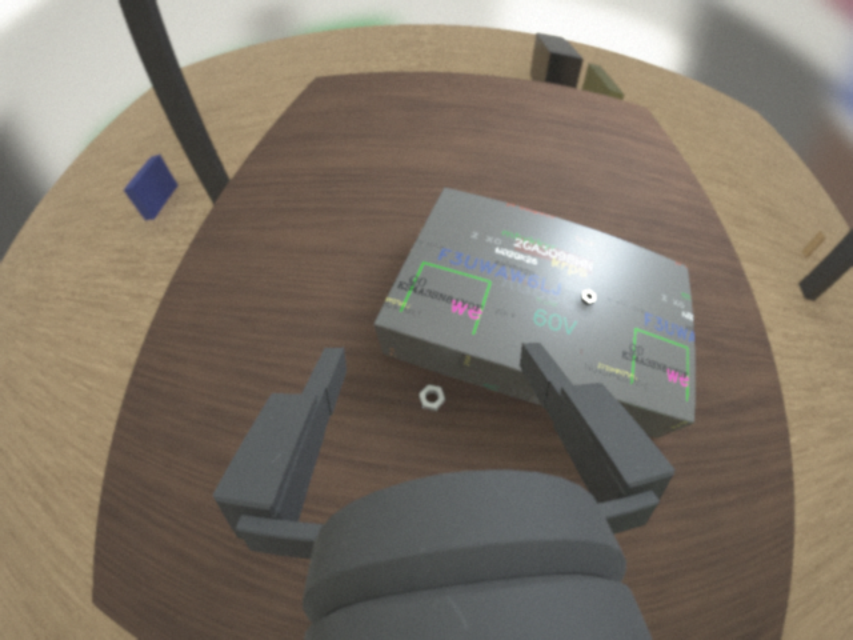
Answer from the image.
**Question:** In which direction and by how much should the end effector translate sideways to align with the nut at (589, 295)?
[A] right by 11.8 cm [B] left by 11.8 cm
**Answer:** [A]

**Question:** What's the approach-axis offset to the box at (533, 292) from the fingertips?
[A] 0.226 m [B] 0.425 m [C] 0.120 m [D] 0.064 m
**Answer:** [D]

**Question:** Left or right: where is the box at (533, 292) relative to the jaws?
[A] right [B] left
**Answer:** [A]

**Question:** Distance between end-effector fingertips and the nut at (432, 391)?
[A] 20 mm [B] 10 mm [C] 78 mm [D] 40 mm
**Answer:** [C]

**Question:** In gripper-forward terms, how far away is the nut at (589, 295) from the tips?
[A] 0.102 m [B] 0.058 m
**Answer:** [B]

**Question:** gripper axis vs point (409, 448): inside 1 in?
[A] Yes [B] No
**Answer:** [B]

